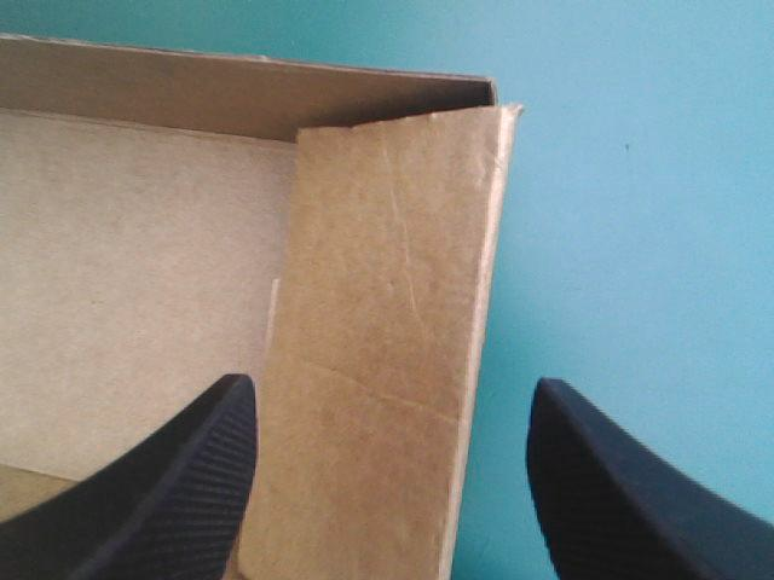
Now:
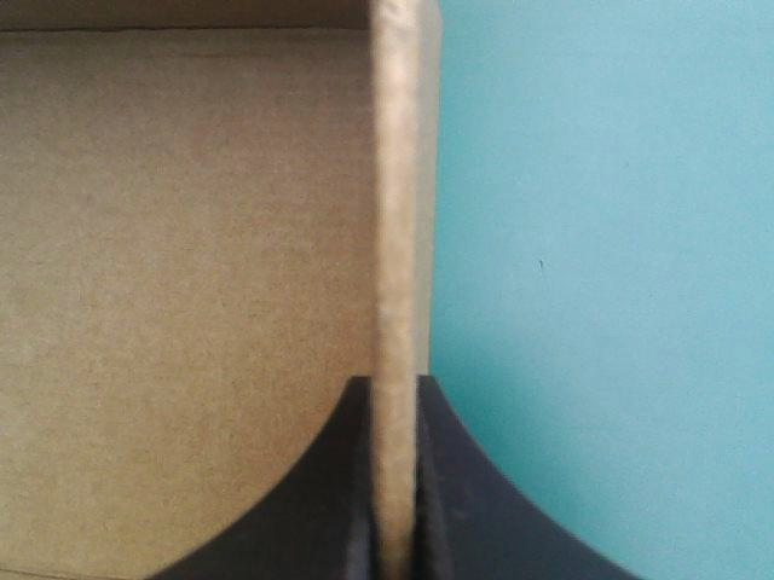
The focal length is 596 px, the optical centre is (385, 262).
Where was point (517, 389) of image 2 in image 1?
[565, 333]
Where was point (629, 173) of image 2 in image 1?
[768, 20]
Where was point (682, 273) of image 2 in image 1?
out of view
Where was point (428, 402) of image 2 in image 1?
on the gripper
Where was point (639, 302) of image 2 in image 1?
[755, 221]
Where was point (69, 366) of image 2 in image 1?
out of view
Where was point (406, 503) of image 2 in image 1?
moved
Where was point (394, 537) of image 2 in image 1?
moved
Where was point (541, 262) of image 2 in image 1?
[618, 151]
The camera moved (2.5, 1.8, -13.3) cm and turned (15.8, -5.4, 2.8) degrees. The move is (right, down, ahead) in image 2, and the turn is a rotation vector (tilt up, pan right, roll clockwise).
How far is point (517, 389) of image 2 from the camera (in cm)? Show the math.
Match in image 1: (565, 333)
Lens distortion: small
With the camera's turn undone = (565, 333) rotated by (-15.8, 5.4, -2.8) degrees = (653, 504)
Parallax in x = 653 - 517 = 136 px
Pixels from centre = 653 - 385 = 268 px
Depth = (focal length · move right - pixels from centre · move ahead) / parallax = (596 · 2.5 - 268 · (-13.3)) / 136 = (1490 - (-3564.4)) / 136 = 5054.4 / 136 = 37.2 cm
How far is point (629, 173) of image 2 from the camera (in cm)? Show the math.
Match in image 1: (768, 20)
Lens distortion: small
With the camera's turn undone = (768, 20) rotated by (-15.8, 5.4, -2.8) degrees = (811, 168)
Parallax in x = 811 - 629 = 182 px
Pixels from centre = 811 - 385 = 426 px
Depth = (focal length · move right - pixels from centre · move ahead) / parallax = (596 · 2.5 - 426 · (-13.3)) / 182 = (1490 - (-5665.8)) / 182 = 7155.8 / 182 = 39.3 cm
